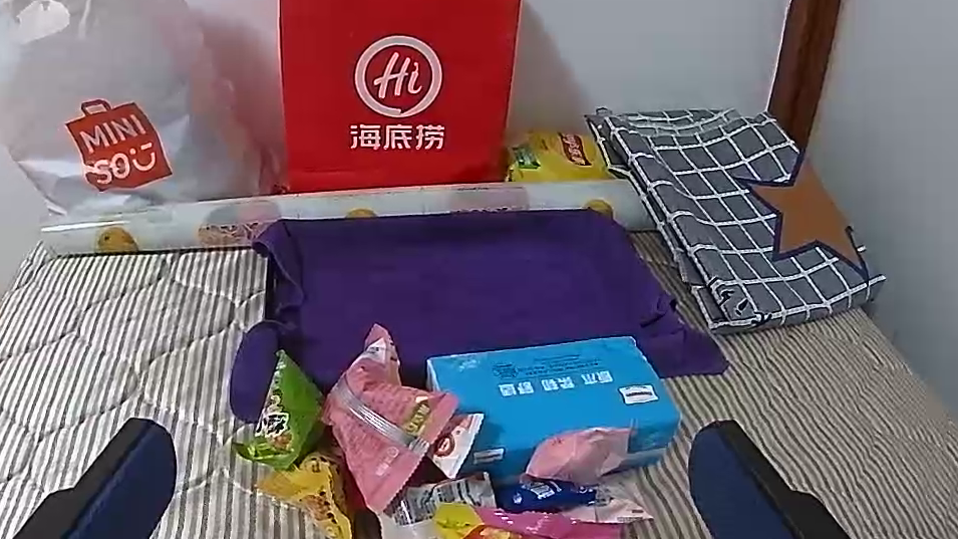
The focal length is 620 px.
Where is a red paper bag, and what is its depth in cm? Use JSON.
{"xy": [396, 42], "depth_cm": 56.4}
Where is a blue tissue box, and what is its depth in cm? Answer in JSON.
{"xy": [531, 395], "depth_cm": 37.8}
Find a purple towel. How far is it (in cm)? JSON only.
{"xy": [452, 282], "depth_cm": 56.7}
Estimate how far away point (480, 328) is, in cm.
51.5
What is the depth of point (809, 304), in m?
0.54
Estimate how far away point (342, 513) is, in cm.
32.1
